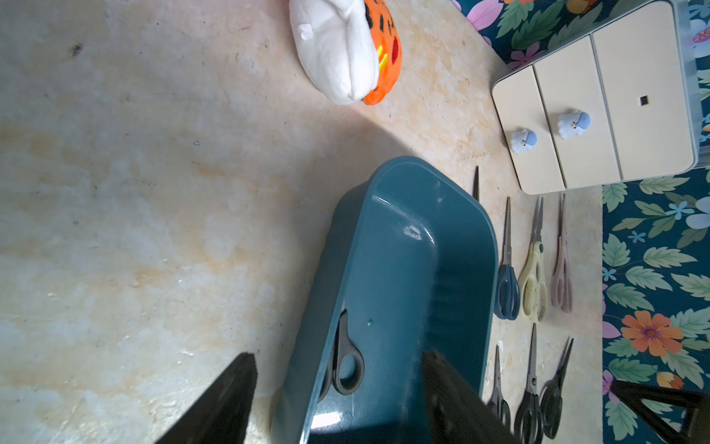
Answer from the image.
you're the gripper. is the cream scissors located at (535, 251) less than 18 cm from your fingertips? Reply YES or NO.
NO
